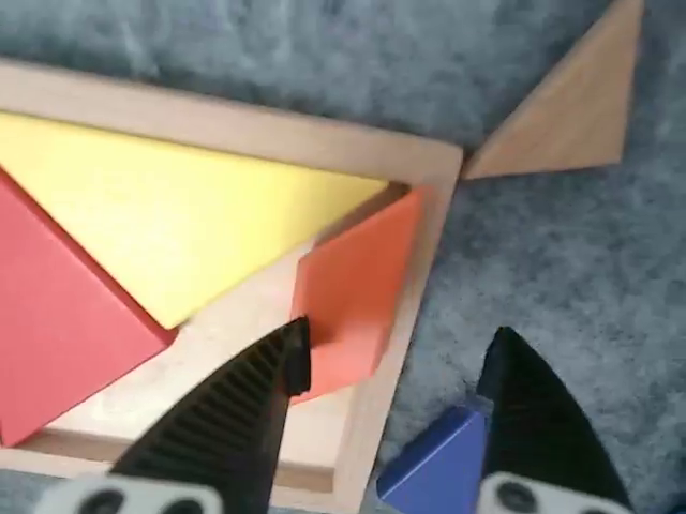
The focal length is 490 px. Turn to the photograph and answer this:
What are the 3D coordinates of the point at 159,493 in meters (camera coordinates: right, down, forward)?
(-0.026, 0.036, 0.072)

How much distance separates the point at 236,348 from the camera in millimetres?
137

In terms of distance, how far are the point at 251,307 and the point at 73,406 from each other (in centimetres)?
5.9

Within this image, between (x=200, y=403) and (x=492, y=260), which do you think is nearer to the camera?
(x=200, y=403)

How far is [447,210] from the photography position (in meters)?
0.110

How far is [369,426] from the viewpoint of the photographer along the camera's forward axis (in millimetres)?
137

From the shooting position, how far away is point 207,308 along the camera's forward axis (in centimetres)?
13.2

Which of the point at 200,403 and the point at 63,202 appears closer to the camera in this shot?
the point at 200,403

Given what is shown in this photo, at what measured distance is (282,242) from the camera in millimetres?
115

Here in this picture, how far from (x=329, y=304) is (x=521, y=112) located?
0.060 m

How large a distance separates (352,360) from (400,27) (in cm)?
7.8

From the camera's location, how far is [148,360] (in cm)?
13.0

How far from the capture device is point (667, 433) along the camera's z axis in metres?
0.144

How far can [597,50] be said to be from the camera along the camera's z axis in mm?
96

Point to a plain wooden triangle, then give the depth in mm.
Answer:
[567,106], 101 mm

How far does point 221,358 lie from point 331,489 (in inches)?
2.19

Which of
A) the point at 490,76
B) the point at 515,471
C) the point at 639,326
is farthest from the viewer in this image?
the point at 639,326

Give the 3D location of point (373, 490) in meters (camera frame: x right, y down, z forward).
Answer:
(0.012, 0.079, 0.161)
